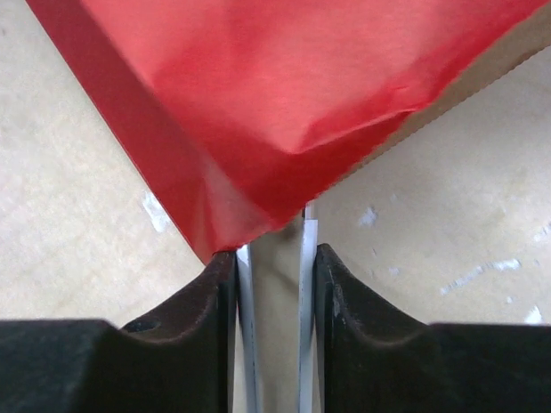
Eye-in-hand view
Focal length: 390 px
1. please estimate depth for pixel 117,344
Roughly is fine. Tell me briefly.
Approximately 4 centimetres.
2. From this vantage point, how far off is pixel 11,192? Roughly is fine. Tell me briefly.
Somewhere near 18 centimetres.
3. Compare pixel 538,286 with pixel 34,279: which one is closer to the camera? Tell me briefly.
Pixel 538,286, it seems.
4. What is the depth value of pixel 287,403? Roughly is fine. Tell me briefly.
Roughly 15 centimetres.
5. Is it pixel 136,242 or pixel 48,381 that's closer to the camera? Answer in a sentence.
Pixel 48,381 is nearer the lens.
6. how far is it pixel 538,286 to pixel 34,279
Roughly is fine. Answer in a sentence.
I get 21 centimetres.
